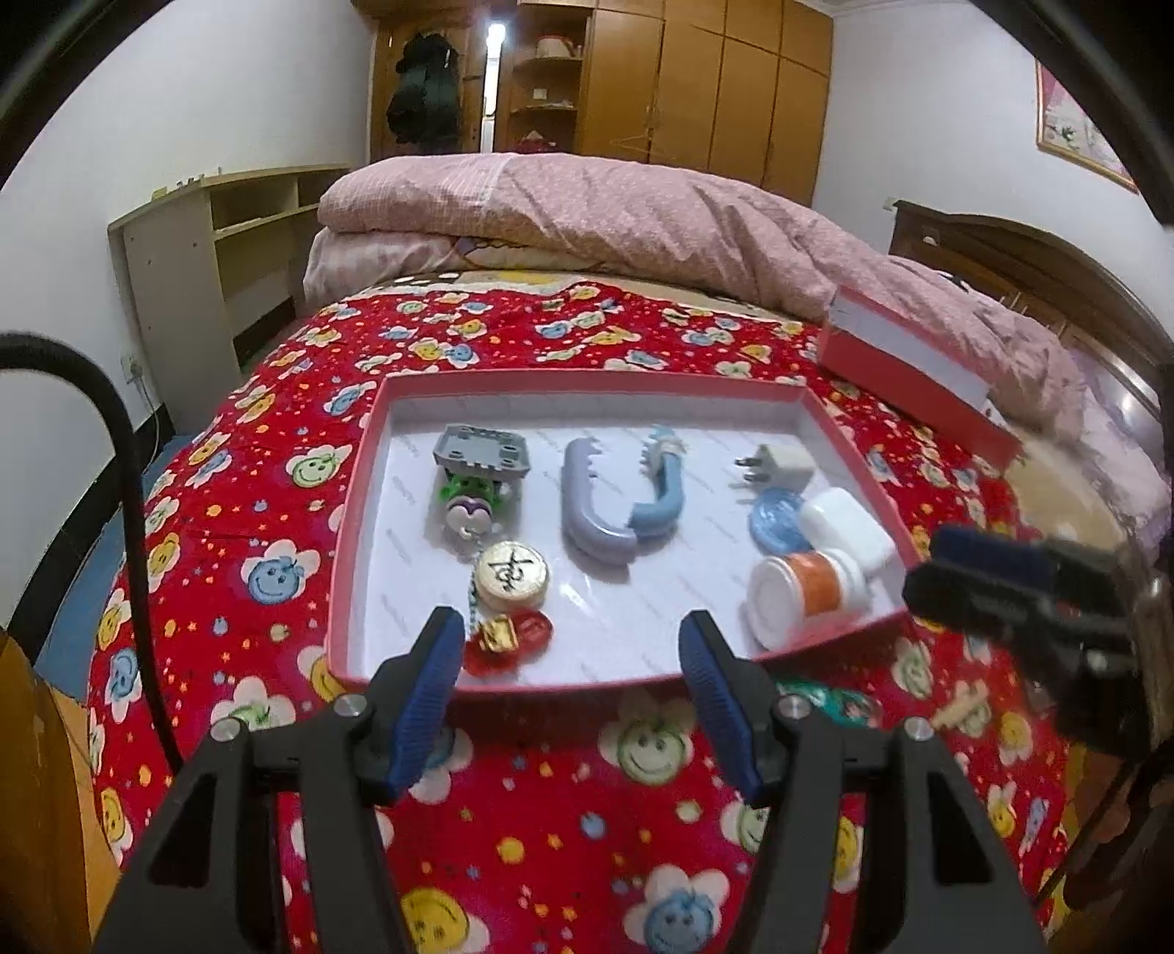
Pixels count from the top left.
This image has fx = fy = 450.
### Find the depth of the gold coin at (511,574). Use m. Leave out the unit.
0.183

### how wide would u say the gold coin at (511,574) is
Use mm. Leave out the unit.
31

